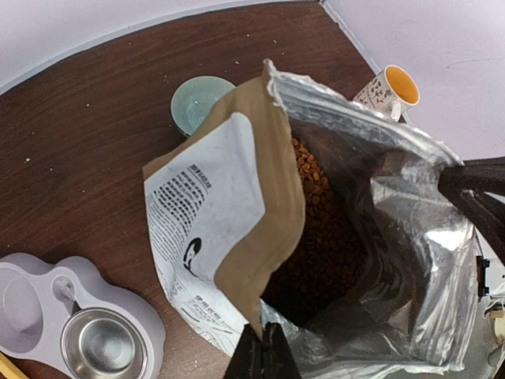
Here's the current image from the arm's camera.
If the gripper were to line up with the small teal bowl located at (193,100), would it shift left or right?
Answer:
left
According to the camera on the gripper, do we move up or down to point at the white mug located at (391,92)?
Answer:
up
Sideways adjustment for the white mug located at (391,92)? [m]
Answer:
0.22 right
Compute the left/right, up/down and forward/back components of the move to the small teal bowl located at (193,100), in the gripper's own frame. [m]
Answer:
0.10 left; 0.06 up; 0.34 forward
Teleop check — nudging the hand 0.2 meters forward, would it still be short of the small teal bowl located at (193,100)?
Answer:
yes
